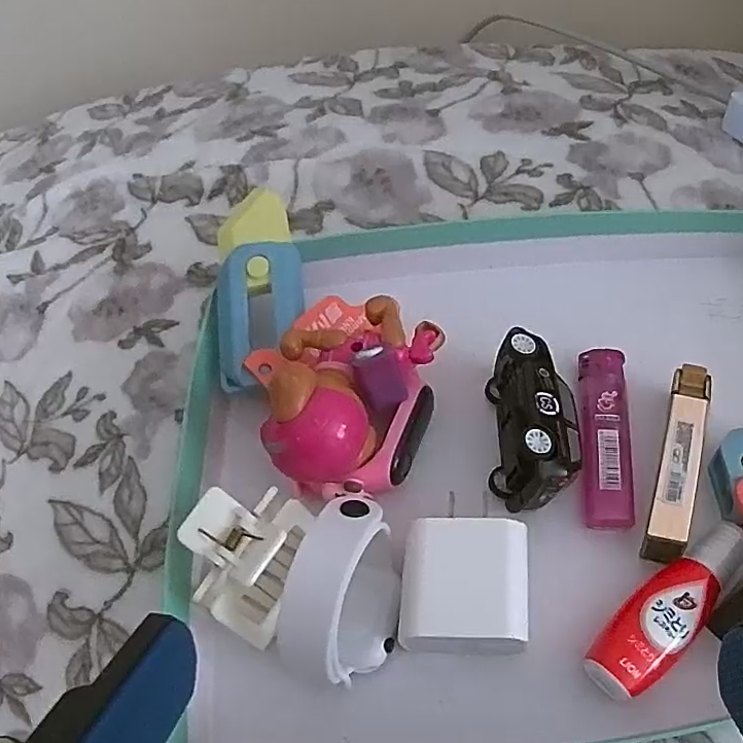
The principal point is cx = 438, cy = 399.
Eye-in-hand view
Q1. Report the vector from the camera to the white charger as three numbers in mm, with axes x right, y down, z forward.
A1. (5, 53, 199)

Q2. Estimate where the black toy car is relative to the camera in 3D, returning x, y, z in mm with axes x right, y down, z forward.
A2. (28, -5, 228)

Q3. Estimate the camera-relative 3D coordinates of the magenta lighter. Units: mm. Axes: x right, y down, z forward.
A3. (60, -1, 247)

